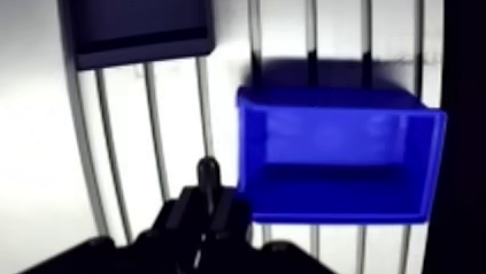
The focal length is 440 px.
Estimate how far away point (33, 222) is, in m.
0.428
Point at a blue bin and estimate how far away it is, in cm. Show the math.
Pixel: (342, 145)
Endpoints: (241, 155), (441, 157)
Apparent size = √((441 - 241)² + (157 - 155)²) = 200 px
True size ≈ 17.2 cm
Distance from the camera = focal length · true size / apparent size = 440 · 17.2 / 200 = 37.8 cm
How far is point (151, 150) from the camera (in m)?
0.415
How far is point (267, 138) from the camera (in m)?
0.413
